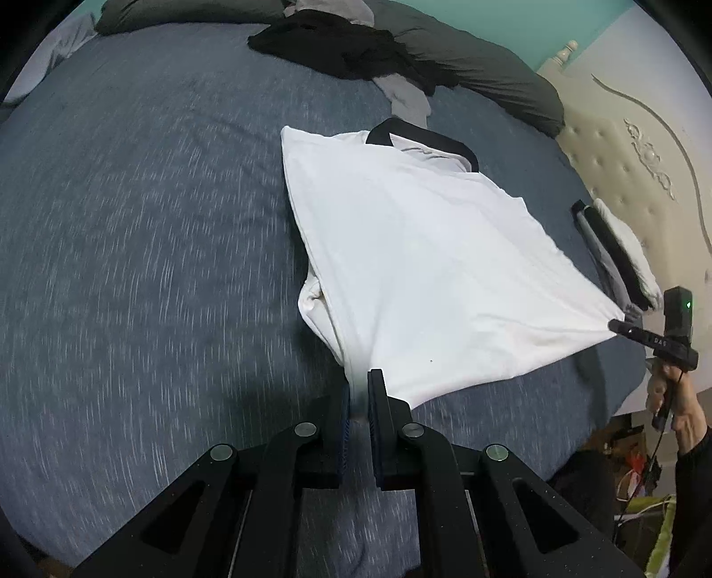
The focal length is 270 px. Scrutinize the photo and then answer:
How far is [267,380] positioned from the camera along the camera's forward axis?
0.620 ft

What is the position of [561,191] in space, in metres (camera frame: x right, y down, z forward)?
(0.638, -0.341, 0.627)

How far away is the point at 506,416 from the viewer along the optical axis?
269mm

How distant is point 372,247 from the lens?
0.21 metres

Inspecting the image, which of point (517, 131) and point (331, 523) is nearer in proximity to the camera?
point (331, 523)

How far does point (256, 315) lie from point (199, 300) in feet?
0.16

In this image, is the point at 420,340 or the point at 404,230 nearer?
the point at 420,340

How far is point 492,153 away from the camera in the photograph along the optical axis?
0.51 meters

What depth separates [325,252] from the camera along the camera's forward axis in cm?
19.6

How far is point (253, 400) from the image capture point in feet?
0.59

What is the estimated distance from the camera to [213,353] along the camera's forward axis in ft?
0.59

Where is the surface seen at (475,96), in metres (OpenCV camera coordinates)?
(0.407, -0.702, 0.680)

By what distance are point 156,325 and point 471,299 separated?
25.6 cm

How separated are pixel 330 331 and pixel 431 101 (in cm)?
64.2

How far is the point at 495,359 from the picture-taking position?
203 mm

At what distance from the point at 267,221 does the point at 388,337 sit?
0.15 metres
